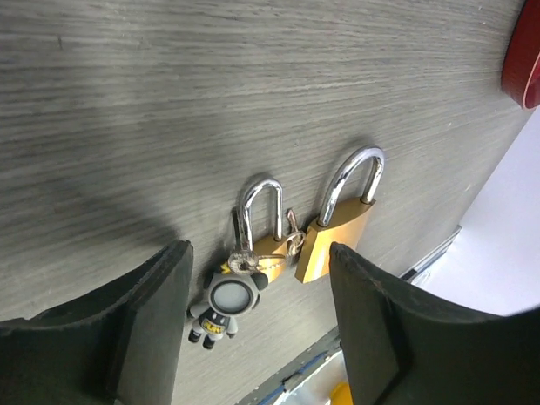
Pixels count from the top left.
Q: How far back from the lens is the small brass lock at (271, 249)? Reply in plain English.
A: The small brass lock at (271, 249) appears at a camera distance of 7.6 inches.
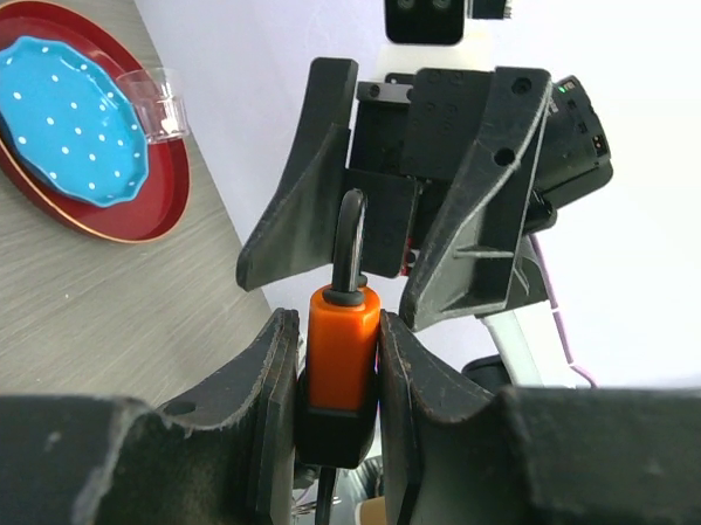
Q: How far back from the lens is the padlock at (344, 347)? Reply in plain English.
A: The padlock at (344, 347) appears at a camera distance of 4.8 inches.
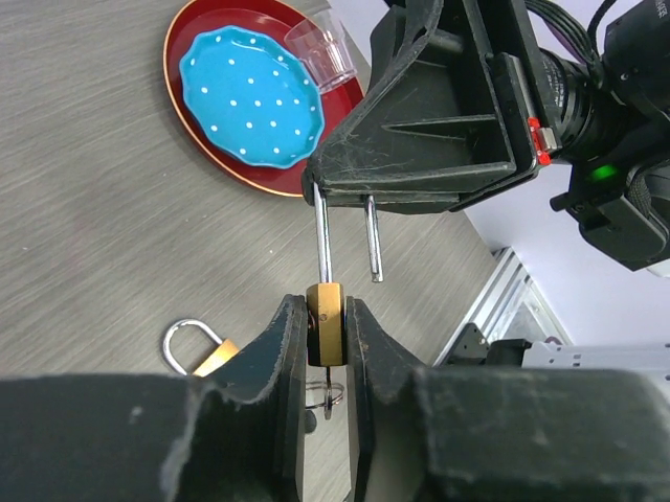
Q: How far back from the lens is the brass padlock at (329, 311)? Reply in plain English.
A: The brass padlock at (329, 311) appears at a camera distance of 5.2 inches.
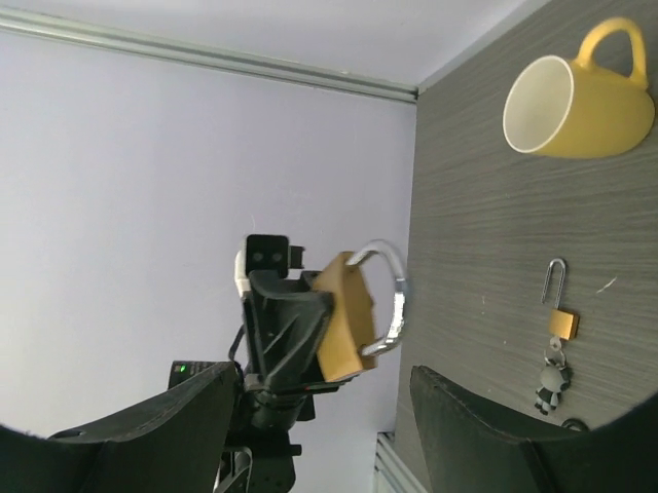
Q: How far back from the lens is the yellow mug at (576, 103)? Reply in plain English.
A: The yellow mug at (576, 103) appears at a camera distance of 12.4 inches.
